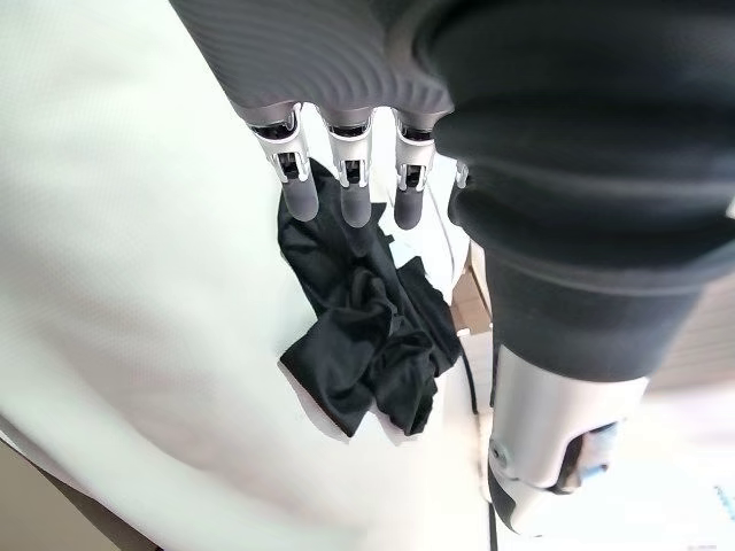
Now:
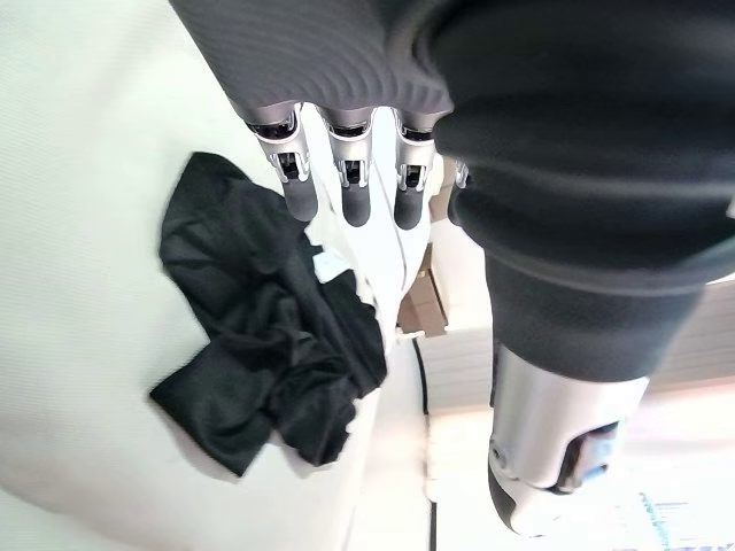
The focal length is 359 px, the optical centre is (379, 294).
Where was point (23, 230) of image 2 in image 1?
[187, 221]
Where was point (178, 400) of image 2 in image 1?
[304, 363]
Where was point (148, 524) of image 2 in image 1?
[282, 474]
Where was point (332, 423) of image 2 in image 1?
[421, 392]
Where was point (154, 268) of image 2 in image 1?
[276, 253]
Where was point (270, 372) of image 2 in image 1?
[369, 343]
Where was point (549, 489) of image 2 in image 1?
on the gripper
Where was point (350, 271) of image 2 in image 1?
[418, 258]
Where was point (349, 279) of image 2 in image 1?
[418, 265]
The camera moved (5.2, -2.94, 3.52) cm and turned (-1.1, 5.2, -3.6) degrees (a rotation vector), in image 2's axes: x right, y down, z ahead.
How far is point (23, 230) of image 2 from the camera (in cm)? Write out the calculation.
Same point in image 1: (187, 221)
Lens distortion: small
Without the rotation = (187, 221) rotated by (1.1, -5.2, 3.6) degrees = (147, 196)
Parallax in x = 147 - 23 = 124 px
Pixels from centre = 147 - 379 = -232 px
Depth = (focal length × move right - pixels from centre × move ahead) / parallax = (359 × 5.2 - (-232) × 3.52) / 124 = (1866.8 - (-816.64)) / 124 = 2683.44 / 124 = 21.6 cm
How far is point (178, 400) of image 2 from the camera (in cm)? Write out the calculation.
Same point in image 1: (304, 363)
Lens distortion: small
Without the rotation = (304, 363) rotated by (1.1, -5.2, 3.6) degrees = (265, 351)
Parallax in x = 265 - 178 = 87 px
Pixels from centre = 265 - 379 = -114 px
Depth = (focal length × move right - pixels from centre × move ahead) / parallax = (359 × 5.2 - (-114) × 3.52) / 87 = (1866.8 - (-401.28)) / 87 = 2268.08 / 87 = 26.1 cm
